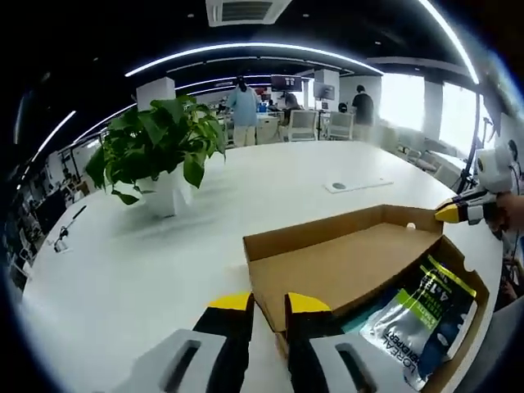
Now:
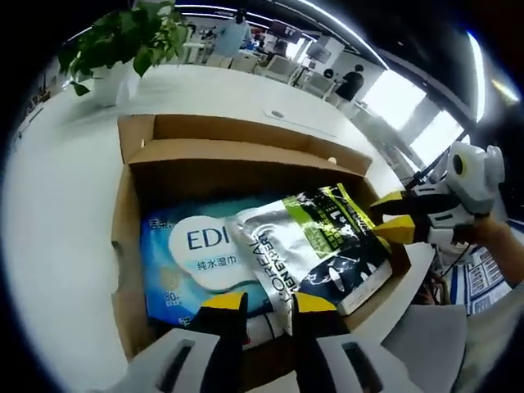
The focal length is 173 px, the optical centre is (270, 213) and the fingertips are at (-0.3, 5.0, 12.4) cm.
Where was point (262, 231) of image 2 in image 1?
[388, 329]
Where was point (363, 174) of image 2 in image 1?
[441, 233]
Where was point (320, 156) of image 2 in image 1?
[397, 224]
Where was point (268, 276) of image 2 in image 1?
[399, 360]
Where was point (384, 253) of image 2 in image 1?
[470, 298]
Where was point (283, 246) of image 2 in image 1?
[405, 334]
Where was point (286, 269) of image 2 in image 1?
[410, 350]
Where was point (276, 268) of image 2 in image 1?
[403, 352]
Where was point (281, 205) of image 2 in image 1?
[396, 302]
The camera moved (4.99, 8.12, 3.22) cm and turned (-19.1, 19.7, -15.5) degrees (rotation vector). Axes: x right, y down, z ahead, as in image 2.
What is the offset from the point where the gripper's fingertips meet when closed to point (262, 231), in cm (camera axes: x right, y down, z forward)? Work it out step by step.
In image 1: (388, 329)
Lens distortion: too large to triangulate
Estimated depth ≈ 15.8 cm
Right of the camera = (x − centre x) × depth / focal length = (262 − 270) × 15.8 / 173 = -0.7 cm
Down from the camera = (y − centre y) × depth / focal length = (231 − 213) × 15.8 / 173 = 1.6 cm
From the fingertips = (right, down, depth) − fingertips = (-0.7, 1.6, 15.8) − (-0.3, 5.0, 12.4) = (-0.4, -3.4, 3.4) cm
Between the fingers? no
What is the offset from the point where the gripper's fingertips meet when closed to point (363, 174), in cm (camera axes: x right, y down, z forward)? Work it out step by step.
In image 1: (441, 233)
Lens distortion: too large to triangulate
Estimated depth ≈ 23.5 cm
Right of the camera ≈ 14.5 cm
Down from the camera ≈ -6.0 cm
From the fingertips = (right, down, depth) − fingertips = (14.5, -6.0, 23.5) − (-0.3, 5.0, 12.4) = (14.8, -11.0, 11.1) cm
Between the fingers? no
